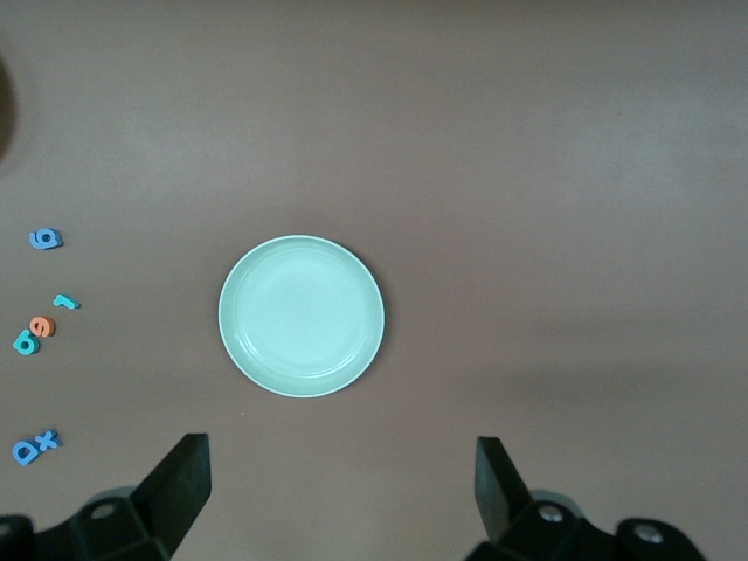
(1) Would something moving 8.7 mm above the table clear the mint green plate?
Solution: No
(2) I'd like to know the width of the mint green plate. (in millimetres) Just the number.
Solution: 199
